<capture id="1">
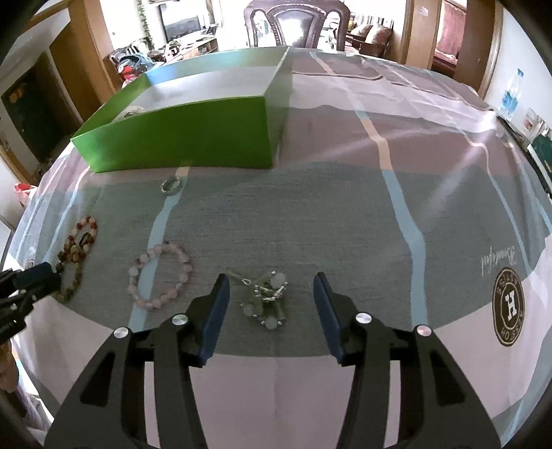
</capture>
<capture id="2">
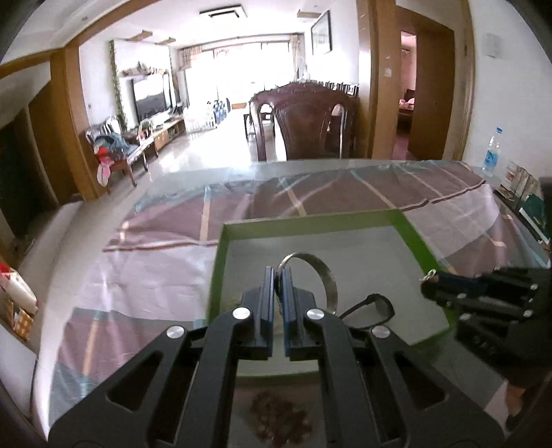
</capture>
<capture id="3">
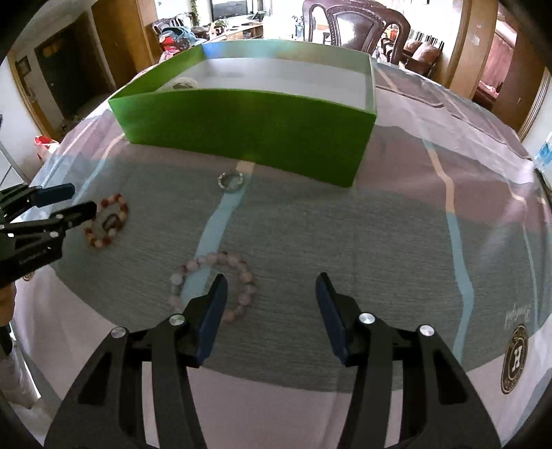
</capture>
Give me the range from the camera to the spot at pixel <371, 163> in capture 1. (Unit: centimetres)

18.9

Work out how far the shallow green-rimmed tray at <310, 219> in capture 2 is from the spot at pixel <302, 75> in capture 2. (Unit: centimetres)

588.4

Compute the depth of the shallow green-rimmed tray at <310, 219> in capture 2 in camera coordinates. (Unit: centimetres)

30.0

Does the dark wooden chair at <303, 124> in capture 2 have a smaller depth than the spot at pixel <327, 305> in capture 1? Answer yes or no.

No.

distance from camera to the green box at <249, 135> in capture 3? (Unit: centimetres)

15.8

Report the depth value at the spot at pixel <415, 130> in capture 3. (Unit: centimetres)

22.3

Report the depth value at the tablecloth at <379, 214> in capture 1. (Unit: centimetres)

15.9

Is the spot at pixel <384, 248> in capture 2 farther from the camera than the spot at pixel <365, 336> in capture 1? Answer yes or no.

Yes.

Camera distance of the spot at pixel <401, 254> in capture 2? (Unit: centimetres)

29.2

